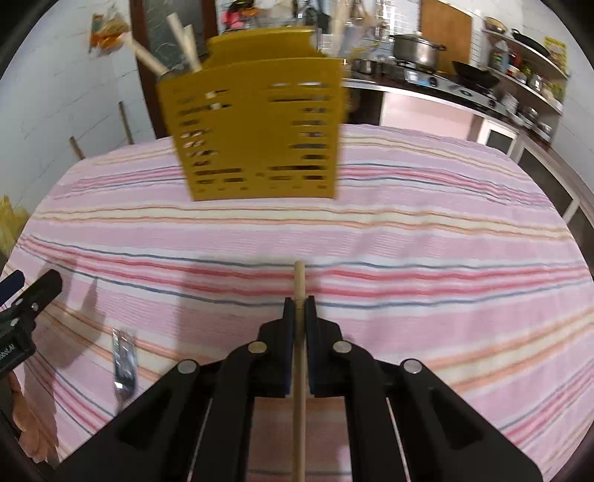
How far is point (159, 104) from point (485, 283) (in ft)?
6.14

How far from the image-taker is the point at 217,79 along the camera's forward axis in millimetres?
133

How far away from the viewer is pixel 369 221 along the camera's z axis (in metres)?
0.19

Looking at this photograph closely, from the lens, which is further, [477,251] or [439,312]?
[477,251]

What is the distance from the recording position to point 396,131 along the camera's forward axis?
0.31m

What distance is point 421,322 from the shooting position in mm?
129

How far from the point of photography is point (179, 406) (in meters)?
0.05

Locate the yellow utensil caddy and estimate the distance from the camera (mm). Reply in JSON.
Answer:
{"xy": [256, 130], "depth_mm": 168}

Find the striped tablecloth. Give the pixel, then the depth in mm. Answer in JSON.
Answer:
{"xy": [427, 237], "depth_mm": 175}

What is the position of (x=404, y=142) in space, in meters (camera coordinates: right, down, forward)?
(0.157, -0.148, 0.288)

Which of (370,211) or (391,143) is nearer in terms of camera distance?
(370,211)

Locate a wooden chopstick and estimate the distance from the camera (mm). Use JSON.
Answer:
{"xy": [299, 374], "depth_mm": 95}

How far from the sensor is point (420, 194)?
8.42 inches

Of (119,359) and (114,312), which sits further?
(114,312)

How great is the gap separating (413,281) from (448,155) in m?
0.25

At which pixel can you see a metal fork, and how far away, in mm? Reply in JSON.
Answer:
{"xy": [124, 356], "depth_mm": 113}

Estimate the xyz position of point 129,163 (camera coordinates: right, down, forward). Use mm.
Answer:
(-289, -137, 295)

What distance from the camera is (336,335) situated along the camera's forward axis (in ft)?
0.29

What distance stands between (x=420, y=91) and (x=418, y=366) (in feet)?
3.55

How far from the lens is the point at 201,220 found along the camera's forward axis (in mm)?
199

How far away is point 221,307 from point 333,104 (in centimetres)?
16.9
